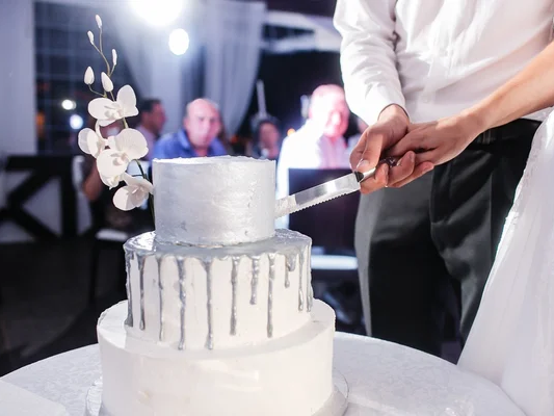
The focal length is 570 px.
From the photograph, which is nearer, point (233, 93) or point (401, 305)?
point (401, 305)

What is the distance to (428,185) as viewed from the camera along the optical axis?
1.41 meters

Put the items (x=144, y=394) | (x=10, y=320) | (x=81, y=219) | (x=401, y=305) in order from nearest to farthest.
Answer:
(x=144, y=394) < (x=401, y=305) < (x=10, y=320) < (x=81, y=219)

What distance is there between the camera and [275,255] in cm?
89

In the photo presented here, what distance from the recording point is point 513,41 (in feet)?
4.46

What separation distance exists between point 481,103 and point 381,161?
256 millimetres

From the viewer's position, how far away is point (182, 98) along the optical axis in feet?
25.6

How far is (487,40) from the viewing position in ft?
4.46

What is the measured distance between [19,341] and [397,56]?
2.93 metres

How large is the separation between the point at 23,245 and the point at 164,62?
2.94m

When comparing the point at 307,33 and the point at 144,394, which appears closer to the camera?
the point at 144,394

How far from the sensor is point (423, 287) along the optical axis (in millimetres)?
1500

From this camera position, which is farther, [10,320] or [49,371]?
[10,320]

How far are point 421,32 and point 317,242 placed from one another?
2.05 meters

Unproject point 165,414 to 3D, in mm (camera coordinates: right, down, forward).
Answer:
(-172, 319, 884)

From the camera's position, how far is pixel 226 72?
8098 mm

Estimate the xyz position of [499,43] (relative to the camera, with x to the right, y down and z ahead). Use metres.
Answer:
(0.54, -0.40, 1.36)

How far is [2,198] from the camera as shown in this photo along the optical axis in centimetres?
682

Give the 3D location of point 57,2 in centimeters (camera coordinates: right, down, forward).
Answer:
(-268, -251, 701)

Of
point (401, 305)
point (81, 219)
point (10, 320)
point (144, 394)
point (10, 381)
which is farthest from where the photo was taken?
point (81, 219)

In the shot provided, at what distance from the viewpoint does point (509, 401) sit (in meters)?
1.03

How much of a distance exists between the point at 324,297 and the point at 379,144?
3.04 m

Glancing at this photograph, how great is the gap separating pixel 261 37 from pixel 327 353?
302 inches
